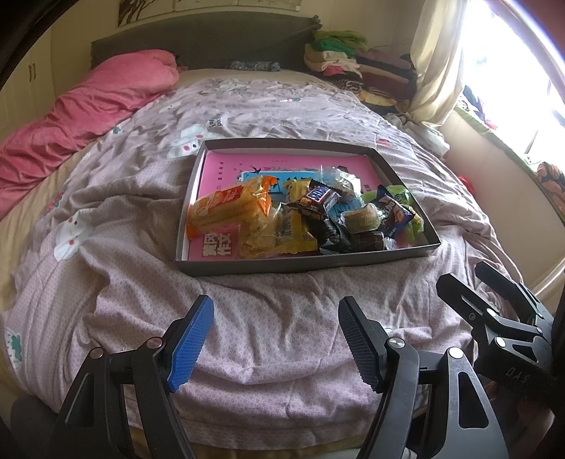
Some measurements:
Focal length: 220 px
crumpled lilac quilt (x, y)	column 282, row 317
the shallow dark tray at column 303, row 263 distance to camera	196mm
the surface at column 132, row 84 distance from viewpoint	438mm
